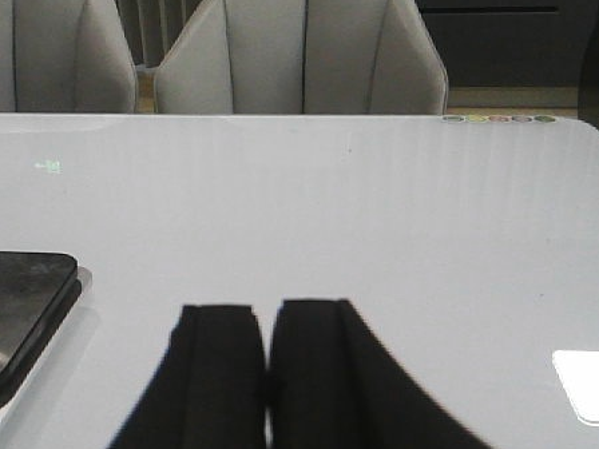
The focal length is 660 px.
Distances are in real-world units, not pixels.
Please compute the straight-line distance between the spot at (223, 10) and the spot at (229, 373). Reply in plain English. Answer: That's roughly 1.089 metres.
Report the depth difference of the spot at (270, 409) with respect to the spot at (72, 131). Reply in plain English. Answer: Approximately -0.729 metres.
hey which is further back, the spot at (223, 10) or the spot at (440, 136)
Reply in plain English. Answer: The spot at (223, 10) is more distant.
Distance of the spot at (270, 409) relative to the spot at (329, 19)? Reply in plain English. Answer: Around 1.084 metres.
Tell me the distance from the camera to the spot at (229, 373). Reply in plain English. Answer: 0.094 metres, roughly.
